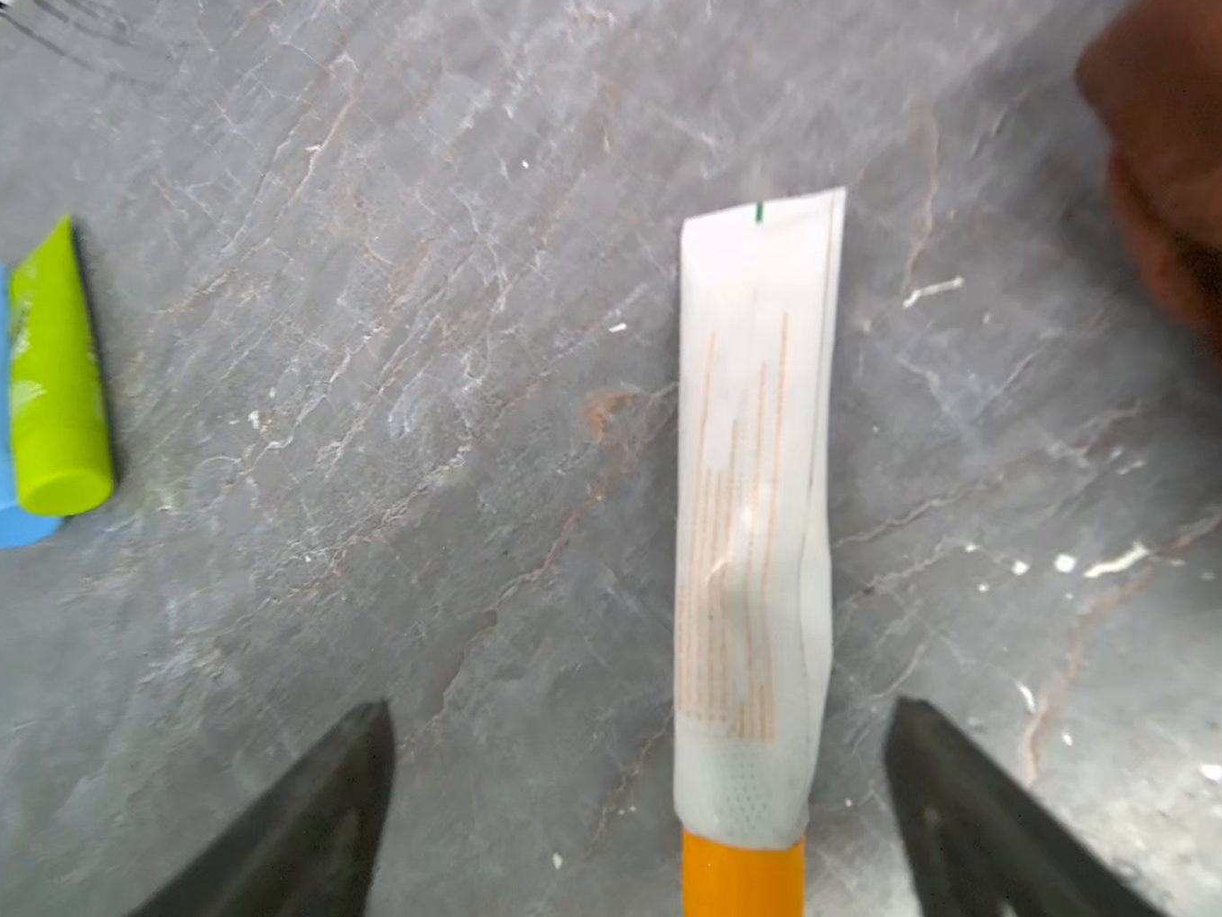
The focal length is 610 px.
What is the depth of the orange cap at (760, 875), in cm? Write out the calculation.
Actual span ≈ 2.7 cm
Edge pixels: (683, 875), (804, 875)
Span in the image = 804 - 683 = 121 px
Distance = focal length × actual span / span in the image = 610 × 2.7 / 121 = 13.6 cm
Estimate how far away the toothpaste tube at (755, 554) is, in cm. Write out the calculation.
Actual span ≈ 3.7 cm
Edge pixels: (676, 552), (829, 557)
Span in the image = √((829 - 676)² + (557 - 552)²) = 153 px
Distance = focal length × actual span / span in the image = 610 × 3.7 / 153 = 14.8 cm
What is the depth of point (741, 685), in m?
0.138
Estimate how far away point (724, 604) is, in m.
0.143
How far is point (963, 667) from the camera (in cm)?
14.7
